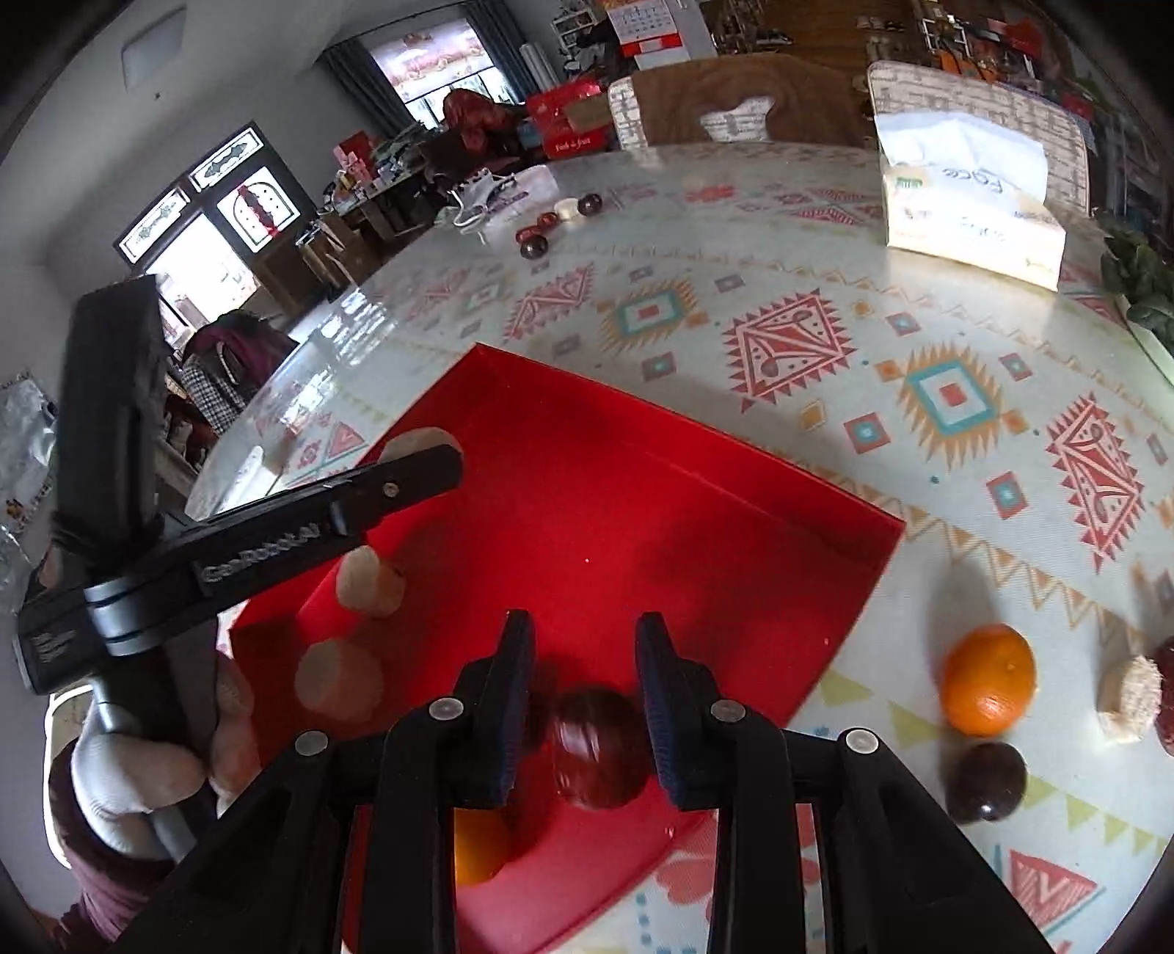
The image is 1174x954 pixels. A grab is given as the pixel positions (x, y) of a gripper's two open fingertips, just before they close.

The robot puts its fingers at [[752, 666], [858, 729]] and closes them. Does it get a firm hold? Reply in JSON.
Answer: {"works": true}

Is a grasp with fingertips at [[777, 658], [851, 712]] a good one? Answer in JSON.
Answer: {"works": true}

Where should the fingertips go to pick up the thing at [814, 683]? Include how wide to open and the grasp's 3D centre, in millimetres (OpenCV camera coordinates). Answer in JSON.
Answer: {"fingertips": [[791, 654], [851, 693]], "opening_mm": 25, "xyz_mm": [76, 52, 120]}

